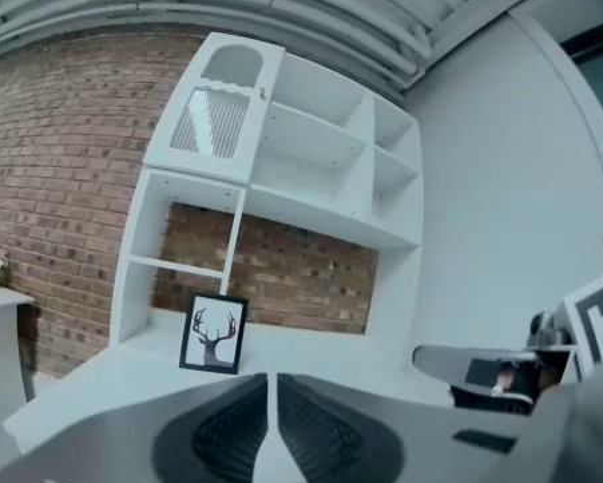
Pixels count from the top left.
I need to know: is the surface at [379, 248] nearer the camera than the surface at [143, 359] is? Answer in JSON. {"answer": false}
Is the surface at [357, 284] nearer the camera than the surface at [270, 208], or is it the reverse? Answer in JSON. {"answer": "surface at [270, 208]"}
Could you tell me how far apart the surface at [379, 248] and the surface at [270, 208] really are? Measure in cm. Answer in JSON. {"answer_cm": 56.6}
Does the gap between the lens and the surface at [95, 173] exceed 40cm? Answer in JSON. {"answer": true}
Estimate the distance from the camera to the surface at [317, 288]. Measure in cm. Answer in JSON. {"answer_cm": 93.1}
